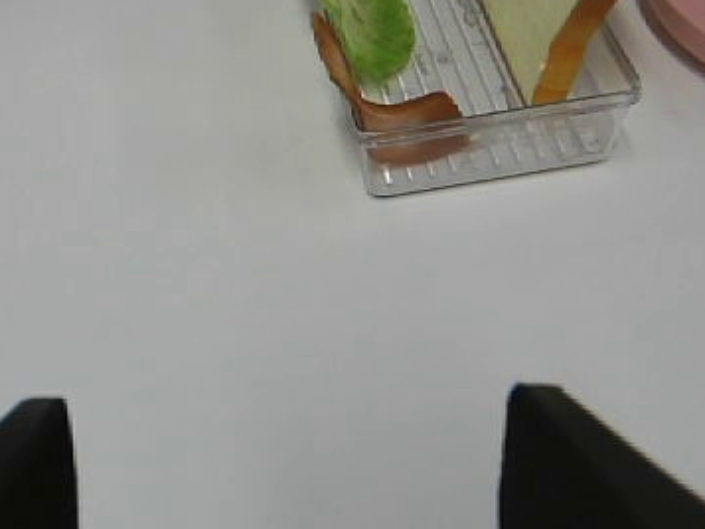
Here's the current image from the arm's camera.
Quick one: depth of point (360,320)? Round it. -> 44cm.
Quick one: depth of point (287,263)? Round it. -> 46cm.
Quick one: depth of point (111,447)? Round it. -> 40cm.
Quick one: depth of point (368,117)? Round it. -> 46cm.
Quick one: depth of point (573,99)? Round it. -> 46cm.
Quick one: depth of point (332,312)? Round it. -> 44cm.
